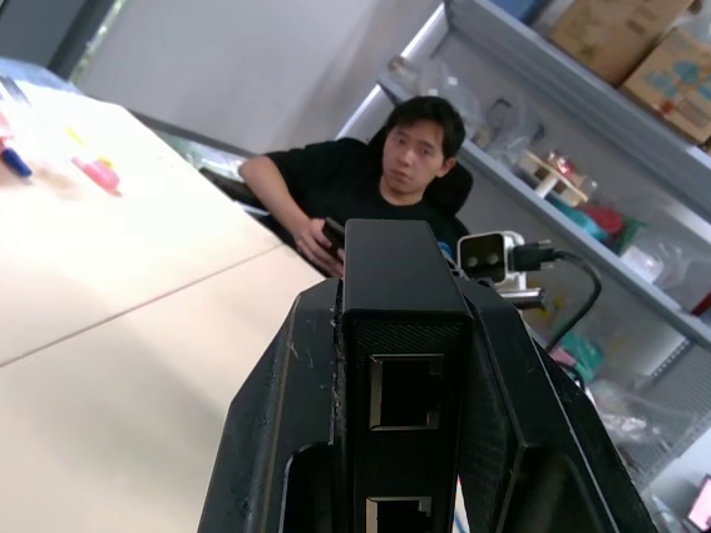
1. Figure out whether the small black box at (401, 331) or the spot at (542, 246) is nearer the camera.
The small black box at (401, 331) is in front.
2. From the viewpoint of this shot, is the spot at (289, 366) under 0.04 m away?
nope
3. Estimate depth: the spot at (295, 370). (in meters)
0.063 m from the camera.
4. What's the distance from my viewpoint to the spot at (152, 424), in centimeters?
31.7 cm from the camera.
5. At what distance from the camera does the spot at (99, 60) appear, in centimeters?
85.6 cm from the camera.
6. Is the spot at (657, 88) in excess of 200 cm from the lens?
nope
